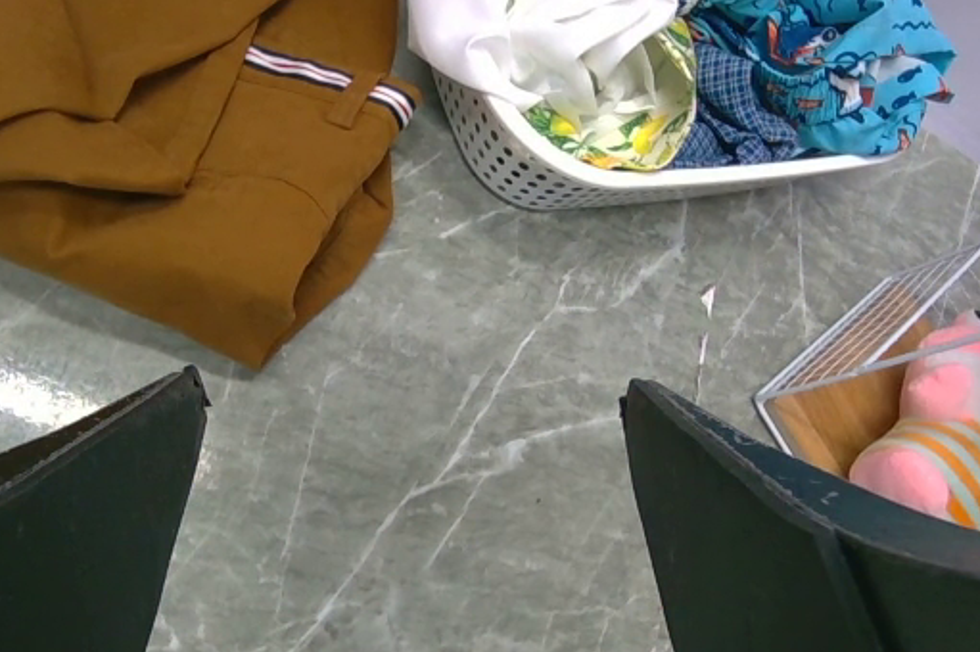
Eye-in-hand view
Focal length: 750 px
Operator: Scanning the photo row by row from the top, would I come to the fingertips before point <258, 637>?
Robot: yes
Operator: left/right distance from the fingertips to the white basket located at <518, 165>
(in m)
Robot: right by 0.045 m
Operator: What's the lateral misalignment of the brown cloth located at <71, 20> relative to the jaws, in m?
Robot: left by 0.166 m
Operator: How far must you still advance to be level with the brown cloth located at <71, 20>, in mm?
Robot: around 233 mm
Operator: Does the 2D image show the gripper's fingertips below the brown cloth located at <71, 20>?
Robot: yes
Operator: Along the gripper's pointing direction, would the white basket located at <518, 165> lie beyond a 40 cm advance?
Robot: no
